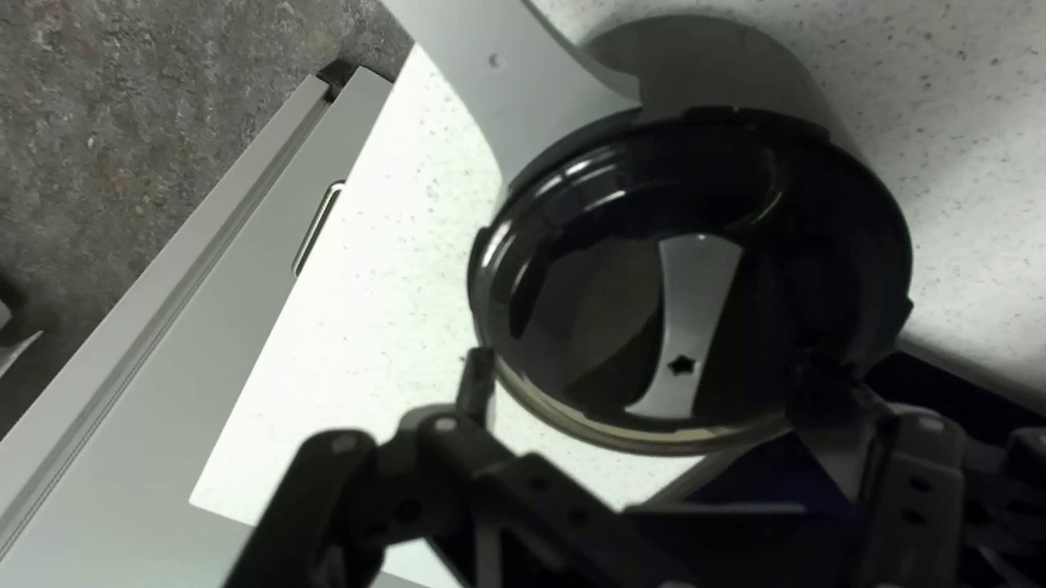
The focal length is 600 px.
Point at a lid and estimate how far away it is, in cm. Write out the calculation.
Position in the image: (691, 264)
Opposite edges: (479, 334), (906, 234)
Size in pixels = √((906 - 479)² + (334 - 234)²) = 439 px
True size ≈ 10.1 cm
Depth = focal length × true size / size in pixels = 600 × 10.1 / 439 = 13.8 cm
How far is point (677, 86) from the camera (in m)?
0.125
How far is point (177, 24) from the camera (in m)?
1.122
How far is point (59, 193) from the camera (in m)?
1.413
